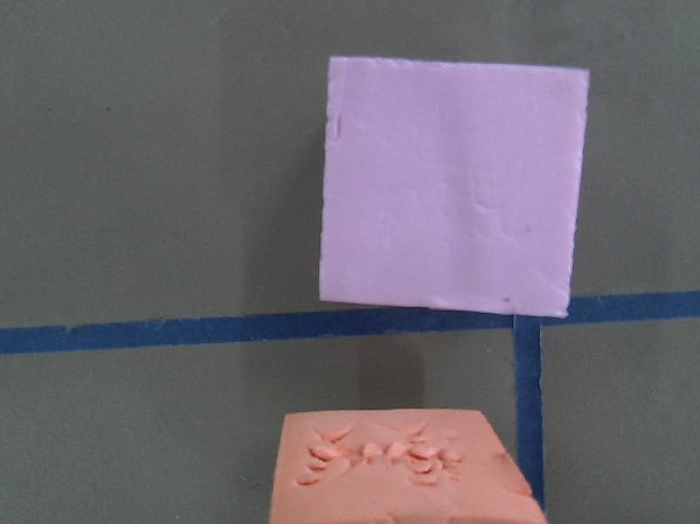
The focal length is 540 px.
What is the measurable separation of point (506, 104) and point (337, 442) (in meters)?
0.10

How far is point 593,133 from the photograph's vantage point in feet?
0.61

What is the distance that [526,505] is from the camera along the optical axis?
118 millimetres

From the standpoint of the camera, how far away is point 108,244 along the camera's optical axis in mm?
196

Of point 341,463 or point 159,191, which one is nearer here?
point 341,463

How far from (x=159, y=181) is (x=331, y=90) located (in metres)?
0.09

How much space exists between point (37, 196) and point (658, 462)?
0.806ft

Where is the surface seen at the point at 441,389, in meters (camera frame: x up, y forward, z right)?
(-0.047, 0.198, 0.033)

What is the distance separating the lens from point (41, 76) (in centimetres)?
19.0

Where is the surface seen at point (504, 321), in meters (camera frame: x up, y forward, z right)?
(-0.021, 0.194, 0.055)

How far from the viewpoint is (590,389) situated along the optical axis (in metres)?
0.20

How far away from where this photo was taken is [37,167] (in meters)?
0.19

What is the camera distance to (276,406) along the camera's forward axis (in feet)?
0.66

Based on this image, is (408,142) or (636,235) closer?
(408,142)

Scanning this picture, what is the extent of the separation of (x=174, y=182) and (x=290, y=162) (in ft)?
0.14

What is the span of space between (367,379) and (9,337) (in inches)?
5.22

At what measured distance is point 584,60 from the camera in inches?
7.23

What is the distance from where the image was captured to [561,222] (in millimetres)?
131

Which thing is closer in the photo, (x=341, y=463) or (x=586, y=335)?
(x=341, y=463)

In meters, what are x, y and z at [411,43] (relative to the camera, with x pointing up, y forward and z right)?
(0.075, 0.185, 0.021)

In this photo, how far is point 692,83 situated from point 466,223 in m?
0.12
